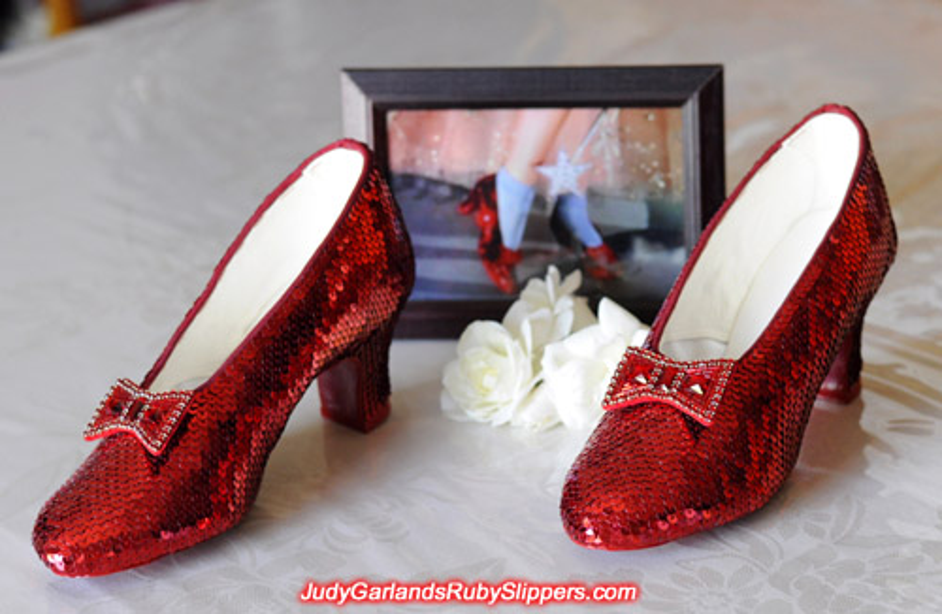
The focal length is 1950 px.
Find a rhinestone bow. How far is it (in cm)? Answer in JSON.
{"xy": [669, 383], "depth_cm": 83.5}
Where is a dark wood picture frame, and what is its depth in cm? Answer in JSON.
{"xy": [545, 95], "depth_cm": 104.4}
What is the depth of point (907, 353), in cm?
99.7
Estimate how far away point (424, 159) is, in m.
1.061
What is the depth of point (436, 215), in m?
1.062
